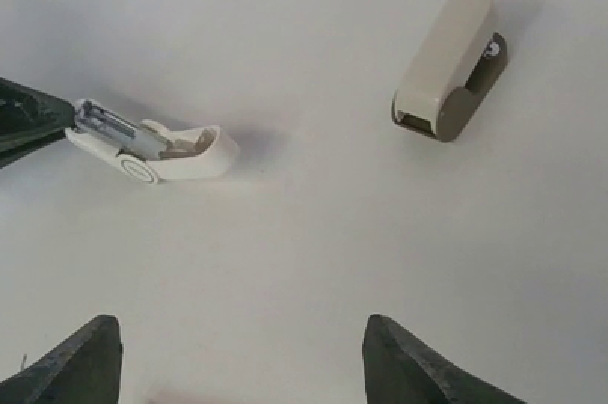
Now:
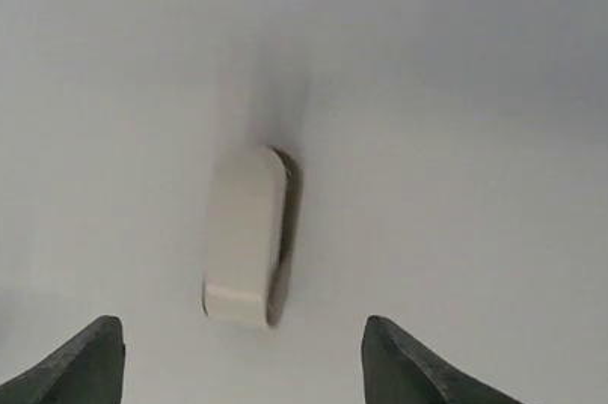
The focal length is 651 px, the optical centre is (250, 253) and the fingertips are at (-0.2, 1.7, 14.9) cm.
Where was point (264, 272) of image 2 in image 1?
[446, 82]
